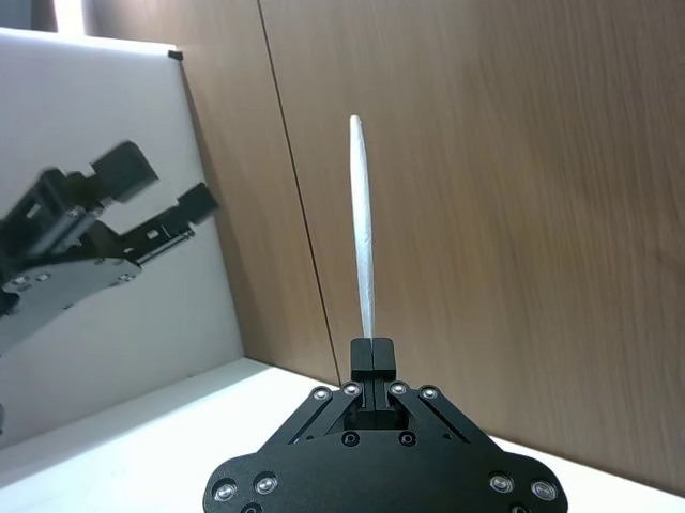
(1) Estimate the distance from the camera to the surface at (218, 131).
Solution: about 0.759 metres
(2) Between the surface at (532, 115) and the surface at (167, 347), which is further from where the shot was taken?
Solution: the surface at (167, 347)
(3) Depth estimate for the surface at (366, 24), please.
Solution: about 0.428 metres
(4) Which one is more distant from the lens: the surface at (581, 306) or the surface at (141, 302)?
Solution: the surface at (141, 302)
